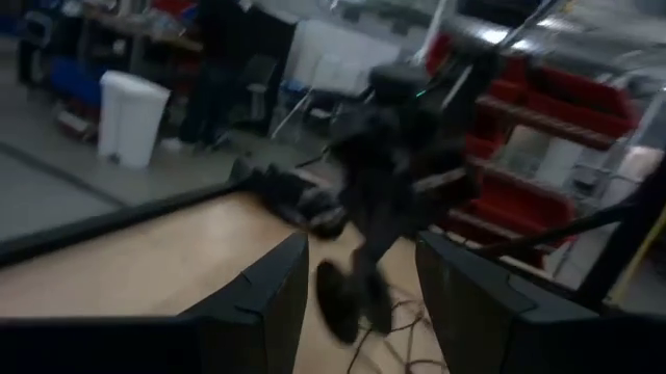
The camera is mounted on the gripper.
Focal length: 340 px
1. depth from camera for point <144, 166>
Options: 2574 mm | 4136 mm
2574 mm
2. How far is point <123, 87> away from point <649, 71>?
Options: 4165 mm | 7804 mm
4165 mm
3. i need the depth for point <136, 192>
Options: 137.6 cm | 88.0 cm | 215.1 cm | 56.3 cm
215.1 cm
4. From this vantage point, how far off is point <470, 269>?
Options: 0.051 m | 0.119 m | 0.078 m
0.078 m
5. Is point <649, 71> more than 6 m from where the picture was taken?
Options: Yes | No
No
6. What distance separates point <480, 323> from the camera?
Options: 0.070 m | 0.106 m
0.070 m
